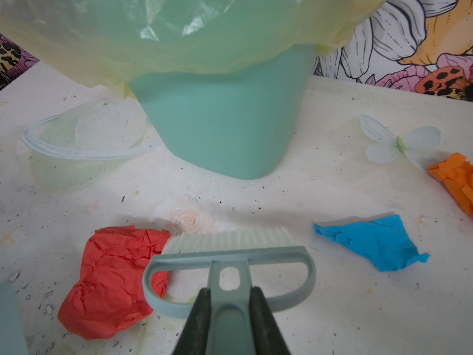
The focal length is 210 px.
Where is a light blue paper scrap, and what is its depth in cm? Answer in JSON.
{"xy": [377, 239], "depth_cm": 22.2}
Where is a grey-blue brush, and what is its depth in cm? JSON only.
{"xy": [231, 325], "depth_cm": 7.1}
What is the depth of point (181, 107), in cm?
18.8
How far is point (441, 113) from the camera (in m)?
0.304
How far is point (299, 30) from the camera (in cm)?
10.8
